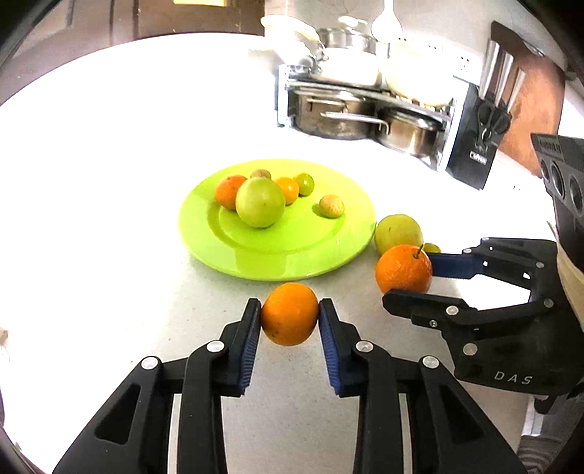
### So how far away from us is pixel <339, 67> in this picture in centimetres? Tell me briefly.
Pixel <339, 67> has a depth from the camera of 35.0cm.

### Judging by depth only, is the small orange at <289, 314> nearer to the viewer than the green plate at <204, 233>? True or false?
True.

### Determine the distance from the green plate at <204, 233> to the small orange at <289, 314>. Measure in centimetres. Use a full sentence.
The straight-line distance between the green plate at <204, 233> and the small orange at <289, 314> is 14.0cm.

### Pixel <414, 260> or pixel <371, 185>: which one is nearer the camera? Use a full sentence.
Between pixel <414, 260> and pixel <371, 185>, the one more in the foreground is pixel <414, 260>.

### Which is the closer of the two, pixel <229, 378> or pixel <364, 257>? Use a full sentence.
For pixel <229, 378> versus pixel <364, 257>, closer to the camera is pixel <229, 378>.

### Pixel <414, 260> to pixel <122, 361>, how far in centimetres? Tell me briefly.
The straight-line distance between pixel <414, 260> and pixel <122, 361> is 22.9cm.

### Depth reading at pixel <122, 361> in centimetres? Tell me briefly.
The picture puts pixel <122, 361> at a depth of 12.5cm.

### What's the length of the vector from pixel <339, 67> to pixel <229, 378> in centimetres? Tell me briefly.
Between pixel <339, 67> and pixel <229, 378>, the distance is 52.7cm.

